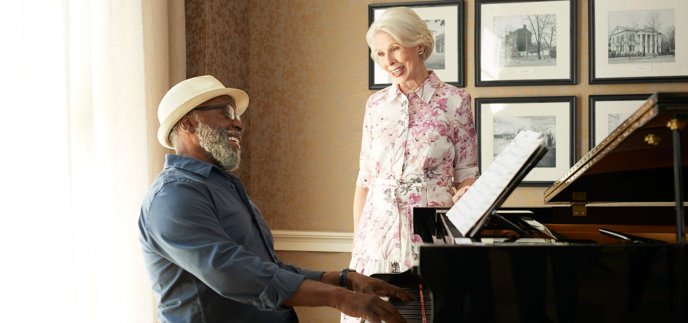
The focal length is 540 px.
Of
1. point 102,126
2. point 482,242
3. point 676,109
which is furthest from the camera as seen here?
point 102,126

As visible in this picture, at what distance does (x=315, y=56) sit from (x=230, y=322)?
2.16 m

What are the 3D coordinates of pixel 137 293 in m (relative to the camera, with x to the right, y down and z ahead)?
(-0.87, 0.56, 2.28)

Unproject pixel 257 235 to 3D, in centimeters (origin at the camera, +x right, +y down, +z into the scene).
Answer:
(-28, 24, 173)

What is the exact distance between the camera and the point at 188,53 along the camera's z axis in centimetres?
293

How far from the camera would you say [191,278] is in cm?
154

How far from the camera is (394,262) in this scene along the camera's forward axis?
2.25m

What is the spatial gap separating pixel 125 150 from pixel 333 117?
146cm

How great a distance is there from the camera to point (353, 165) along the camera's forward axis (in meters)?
3.41

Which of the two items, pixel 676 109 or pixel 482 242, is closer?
pixel 676 109

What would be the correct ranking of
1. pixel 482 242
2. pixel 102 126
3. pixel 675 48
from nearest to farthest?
pixel 482 242, pixel 102 126, pixel 675 48

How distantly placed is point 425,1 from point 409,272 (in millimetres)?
2024

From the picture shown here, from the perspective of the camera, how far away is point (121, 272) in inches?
86.2

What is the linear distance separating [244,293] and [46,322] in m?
0.88

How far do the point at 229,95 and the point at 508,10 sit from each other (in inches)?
79.3

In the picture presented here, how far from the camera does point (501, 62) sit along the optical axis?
319 cm

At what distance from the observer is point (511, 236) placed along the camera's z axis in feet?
5.61

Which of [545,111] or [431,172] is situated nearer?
[431,172]

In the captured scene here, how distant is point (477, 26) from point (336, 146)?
112 centimetres

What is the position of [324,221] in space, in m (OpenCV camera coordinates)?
(-0.13, 0.38, 3.45)

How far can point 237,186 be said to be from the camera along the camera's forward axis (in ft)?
5.93

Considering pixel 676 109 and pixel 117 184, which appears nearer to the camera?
pixel 676 109

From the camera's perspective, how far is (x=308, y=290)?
4.50 feet
